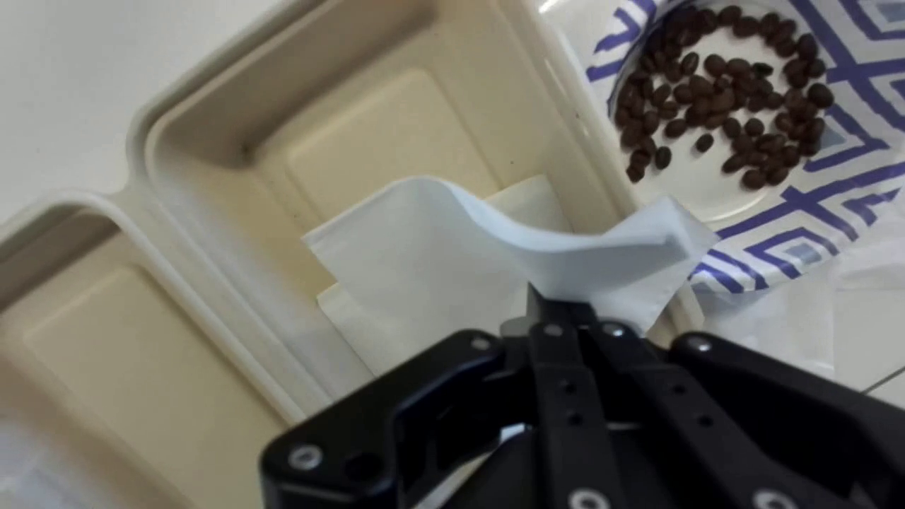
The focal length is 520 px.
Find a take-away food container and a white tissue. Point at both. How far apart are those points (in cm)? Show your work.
Take-away food container: pixel (177, 352), depth ≈ 25.5 cm
White tissue: pixel (432, 260), depth ≈ 18.4 cm
Offset across the image ≈ 13.6 cm
Depth offset = 25.5 − 18.4 = 7.1 cm
Distance = √(offset across the image² + depth offset²) = √(13.6² + 7.1²) = 15.3 cm
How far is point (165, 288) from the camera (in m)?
0.24
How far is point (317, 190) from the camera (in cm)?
23.4
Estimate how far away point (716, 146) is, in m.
0.24
